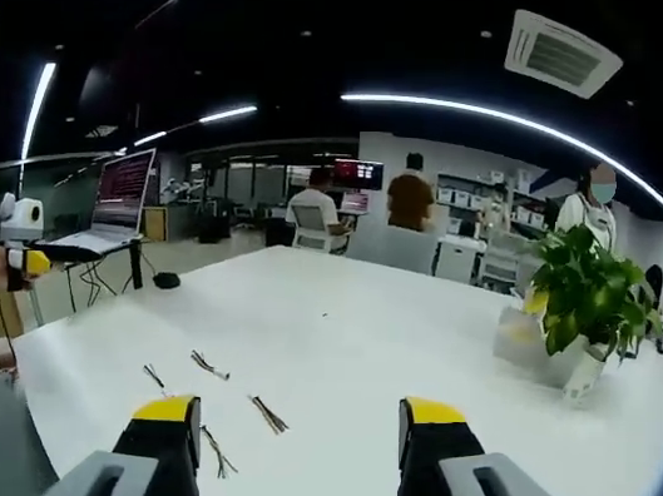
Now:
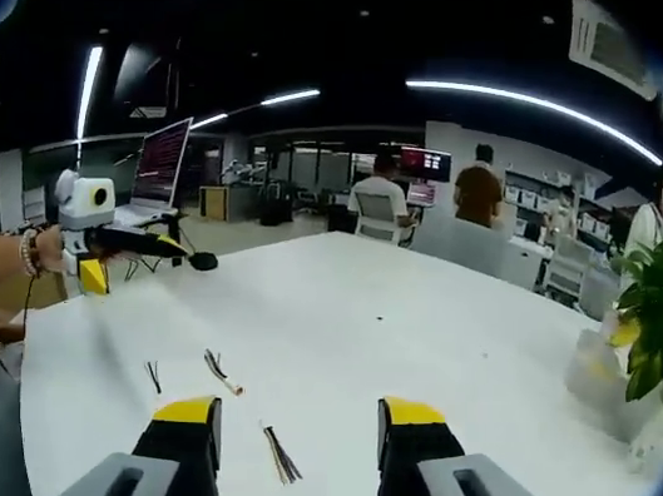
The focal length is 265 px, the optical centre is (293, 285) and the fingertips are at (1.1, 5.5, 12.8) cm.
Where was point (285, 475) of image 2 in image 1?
[276, 428]
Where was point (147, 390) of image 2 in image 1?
[148, 386]
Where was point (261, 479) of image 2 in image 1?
[254, 435]
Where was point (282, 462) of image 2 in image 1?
[272, 420]
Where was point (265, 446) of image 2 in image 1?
[254, 411]
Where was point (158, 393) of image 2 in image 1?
[161, 387]
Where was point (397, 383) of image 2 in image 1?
[351, 365]
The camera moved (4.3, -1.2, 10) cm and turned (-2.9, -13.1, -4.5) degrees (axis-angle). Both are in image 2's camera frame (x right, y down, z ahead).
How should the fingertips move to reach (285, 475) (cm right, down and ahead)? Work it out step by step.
In image 1: (276, 428)
Lens distortion: too large to triangulate
Estimated depth ≈ 19.8 cm
Right of the camera ≈ -0.8 cm
Down from the camera ≈ 17.5 cm
Offset = (right, down, depth) - fingertips = (-0.8, 17.5, 19.8) - (1.1, 5.5, 12.8) = (-1.9, 12.0, 7.0) cm
If I closed now, would that point be between the fingertips? no
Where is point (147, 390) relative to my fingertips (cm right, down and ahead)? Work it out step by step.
In image 1: (148, 386)
Lens distortion: large, but it mostly cancels out here
Without the rotation = (148, 386) rotated by (2.9, 13.1, 4.5) degrees = (215, 354)
Disparity in x = 215 - 147 = 68 px
Pixels from centre = 215 - 293 = -78 px
Depth = (focal length * move right - pixels from centre * move ahead) / disparity = (265 * 4.3 - (-78) * 10) / 68 = (1139.5 - (-780)) / 68 = 1919.5 / 68 = 28.2 cm
Right of the camera ≈ -18.7 cm
Down from the camera ≈ 13.4 cm
Offset = (right, down, depth) - fingertips = (-18.7, 13.4, 28.2) - (1.1, 5.5, 12.8) = (-19.8, 7.9, 15.4) cm
If I closed now, would that point be between the fingertips? no
